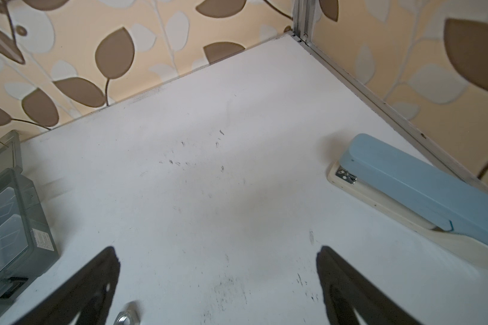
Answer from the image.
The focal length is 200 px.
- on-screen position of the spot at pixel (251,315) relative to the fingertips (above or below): below
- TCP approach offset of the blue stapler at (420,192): 0.085 m
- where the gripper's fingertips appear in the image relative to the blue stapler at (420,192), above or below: below
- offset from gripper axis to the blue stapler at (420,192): 0.187 m right; 0.031 m down
